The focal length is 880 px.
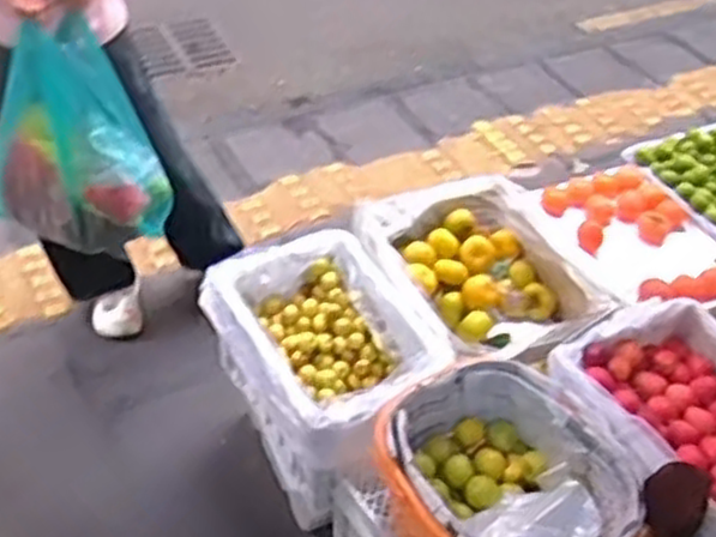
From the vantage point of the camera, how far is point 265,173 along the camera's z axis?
2.67m

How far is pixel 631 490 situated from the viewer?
115.8cm

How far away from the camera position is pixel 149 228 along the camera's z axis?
66.77 inches

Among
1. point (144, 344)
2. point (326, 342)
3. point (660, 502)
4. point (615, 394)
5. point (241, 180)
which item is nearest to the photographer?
point (660, 502)

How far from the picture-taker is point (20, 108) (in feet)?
5.39

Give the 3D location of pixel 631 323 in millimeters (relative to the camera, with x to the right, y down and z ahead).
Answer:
(443, 89, 1384)

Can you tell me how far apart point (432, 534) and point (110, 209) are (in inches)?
34.83

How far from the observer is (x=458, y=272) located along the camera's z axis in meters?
1.73

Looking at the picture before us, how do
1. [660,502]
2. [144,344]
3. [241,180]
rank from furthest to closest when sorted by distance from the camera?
[241,180] → [144,344] → [660,502]

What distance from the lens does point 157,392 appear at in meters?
1.91

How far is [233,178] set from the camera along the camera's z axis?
2655mm

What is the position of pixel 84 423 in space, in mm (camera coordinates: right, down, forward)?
(-569, 330, 1879)

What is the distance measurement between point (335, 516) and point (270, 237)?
1012mm

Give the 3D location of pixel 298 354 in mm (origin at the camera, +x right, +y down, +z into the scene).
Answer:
(-107, 161, 1627)

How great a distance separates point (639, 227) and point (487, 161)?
36.30 inches

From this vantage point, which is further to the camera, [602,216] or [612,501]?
[602,216]

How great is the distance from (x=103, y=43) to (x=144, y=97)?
0.12 metres

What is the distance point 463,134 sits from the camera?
270.1 centimetres

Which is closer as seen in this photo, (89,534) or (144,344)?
(89,534)

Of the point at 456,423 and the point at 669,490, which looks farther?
the point at 456,423

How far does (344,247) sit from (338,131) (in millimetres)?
1150

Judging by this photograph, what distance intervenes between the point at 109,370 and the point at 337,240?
648mm

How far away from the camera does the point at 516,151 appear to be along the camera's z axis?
2670 mm
